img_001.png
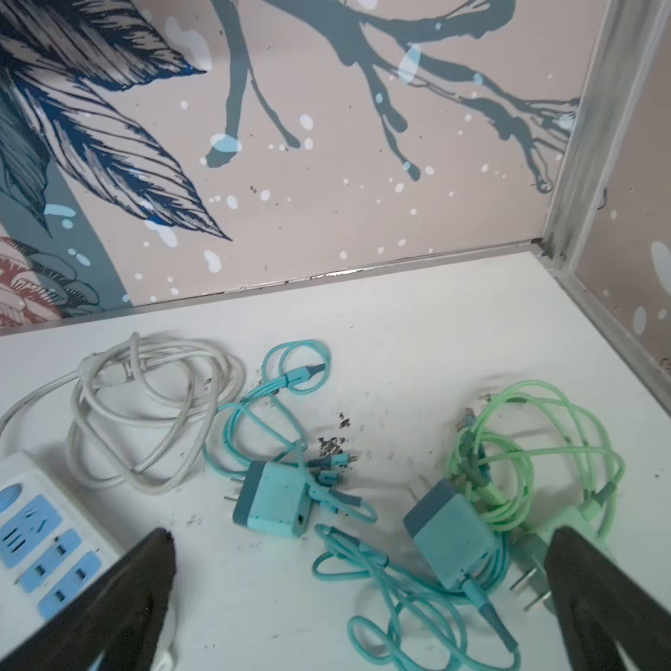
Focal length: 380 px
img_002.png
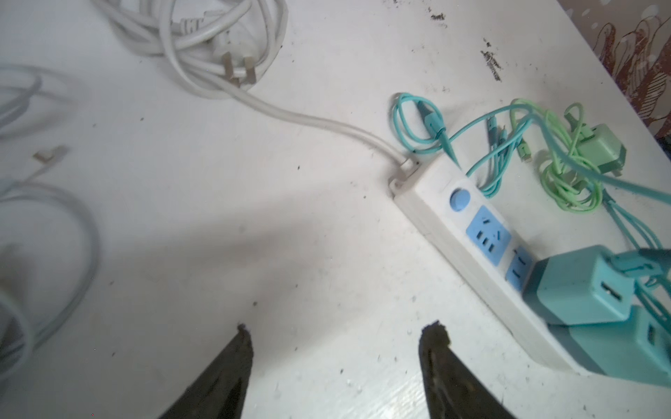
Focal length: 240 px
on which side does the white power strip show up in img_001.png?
left
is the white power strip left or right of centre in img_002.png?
right
